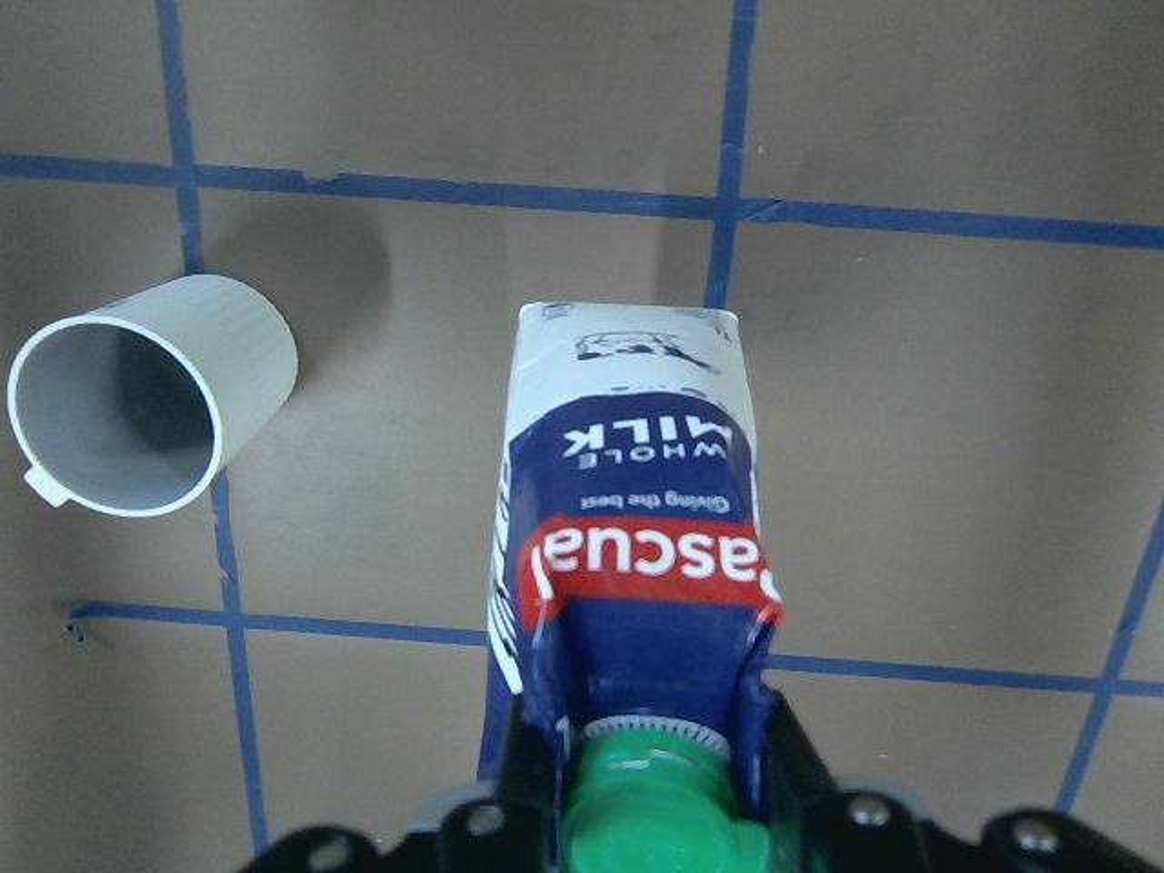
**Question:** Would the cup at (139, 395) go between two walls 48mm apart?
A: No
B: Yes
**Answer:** A

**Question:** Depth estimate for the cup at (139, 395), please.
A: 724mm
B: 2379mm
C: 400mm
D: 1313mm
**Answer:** C

